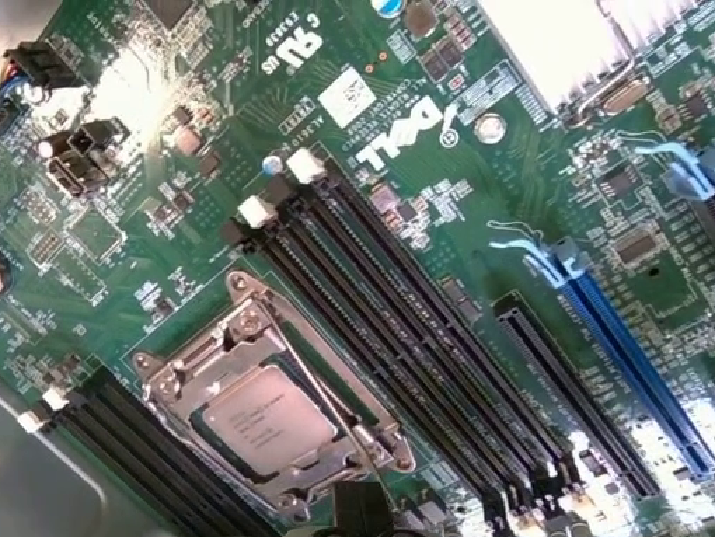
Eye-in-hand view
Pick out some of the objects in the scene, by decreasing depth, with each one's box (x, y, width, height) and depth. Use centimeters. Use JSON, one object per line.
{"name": "metal CPU socket", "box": [133, 272, 282, 250], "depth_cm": 20.3}
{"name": "black RAM slot", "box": [258, 238, 247, 288], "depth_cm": 19.5}
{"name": "black RAM slot", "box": [300, 192, 243, 289], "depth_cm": 18.9}
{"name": "black RAM slot", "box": [280, 222, 243, 266], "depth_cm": 18.5}
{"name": "black RAM slot", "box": [315, 161, 264, 321], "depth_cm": 17.5}
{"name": "black expansion slot", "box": [493, 296, 169, 203], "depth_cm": 17.0}
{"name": "silver heatsink", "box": [478, 0, 220, 114], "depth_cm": 13.5}

